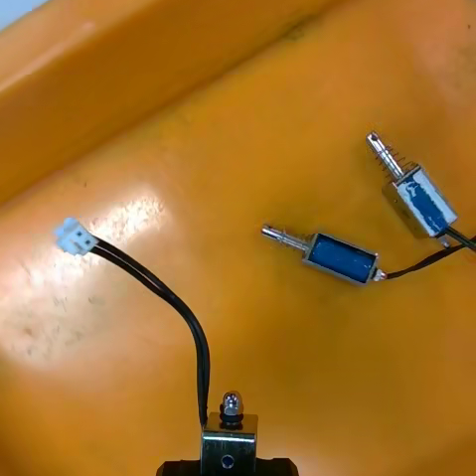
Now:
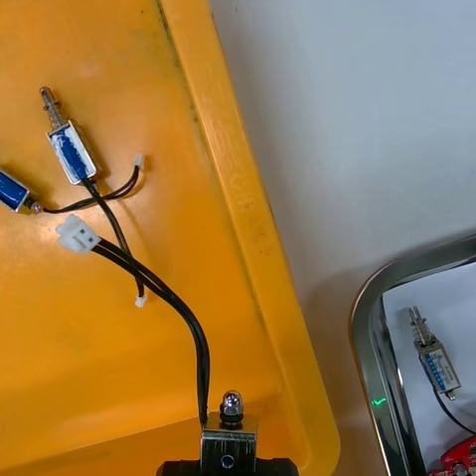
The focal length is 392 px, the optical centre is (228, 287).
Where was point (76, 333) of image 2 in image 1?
[414, 419]
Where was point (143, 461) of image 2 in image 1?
out of view
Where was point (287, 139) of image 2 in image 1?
out of view
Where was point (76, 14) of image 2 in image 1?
[391, 45]
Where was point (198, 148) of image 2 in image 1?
out of view
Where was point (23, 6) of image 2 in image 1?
[329, 48]
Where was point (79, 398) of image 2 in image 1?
out of view
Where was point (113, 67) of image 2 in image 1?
[439, 95]
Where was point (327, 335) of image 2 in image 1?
out of view
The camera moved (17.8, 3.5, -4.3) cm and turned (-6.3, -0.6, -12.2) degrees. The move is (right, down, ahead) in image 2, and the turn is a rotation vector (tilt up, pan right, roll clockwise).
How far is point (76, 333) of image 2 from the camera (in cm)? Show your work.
In image 1: (414, 419)
Lens distortion: small
Corrected for the turn = (414, 419) rotated by (6.3, 0.6, 12.2) degrees = (386, 408)
Shift in x = 386 - 76 = 310 px
Pixels from centre = 386 - 228 = 158 px
Depth = (focal length * move right - pixels from centre * move ahead) / shift = (392 * 17.8 - 158 * (-4.3)) / 310 = (6977.6 - (-679.4)) / 310 = 7657 / 310 = 24.7 cm
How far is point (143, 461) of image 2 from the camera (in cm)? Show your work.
In image 1: out of view, so can't triangulate
Depth: about 23.3 cm
